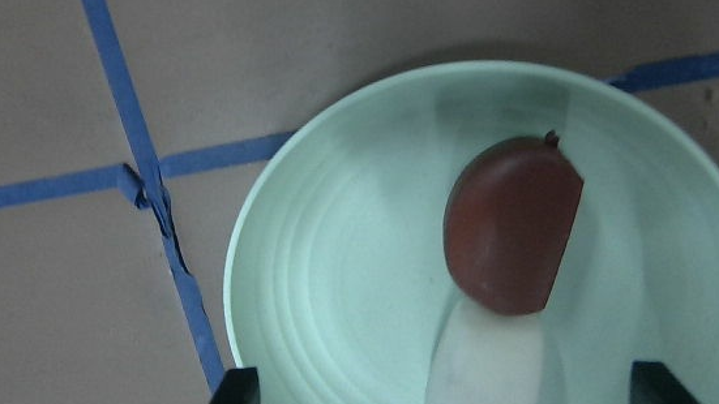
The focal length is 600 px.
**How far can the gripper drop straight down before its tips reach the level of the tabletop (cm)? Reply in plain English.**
The drop is 9.1 centimeters.

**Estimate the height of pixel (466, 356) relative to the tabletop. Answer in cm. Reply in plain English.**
It's 2.6 centimeters up.

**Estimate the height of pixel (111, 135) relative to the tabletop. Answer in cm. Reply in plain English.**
It's 0.0 centimeters up.

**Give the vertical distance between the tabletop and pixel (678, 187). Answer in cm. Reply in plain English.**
It's 1.6 centimeters up.

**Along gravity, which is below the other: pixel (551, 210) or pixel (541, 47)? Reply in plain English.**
It's pixel (541, 47).

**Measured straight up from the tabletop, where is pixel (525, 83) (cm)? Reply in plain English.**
It's 2.0 centimeters up.

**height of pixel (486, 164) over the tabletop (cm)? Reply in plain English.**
It's 2.8 centimeters up.

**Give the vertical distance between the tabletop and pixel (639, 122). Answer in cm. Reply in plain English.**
It's 2.4 centimeters up.

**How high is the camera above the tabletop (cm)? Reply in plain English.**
The camera is at 23.2 centimeters.

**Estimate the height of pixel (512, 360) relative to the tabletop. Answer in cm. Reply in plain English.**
It's 2.6 centimeters up.

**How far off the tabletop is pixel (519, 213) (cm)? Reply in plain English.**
Its height is 3.9 centimeters.

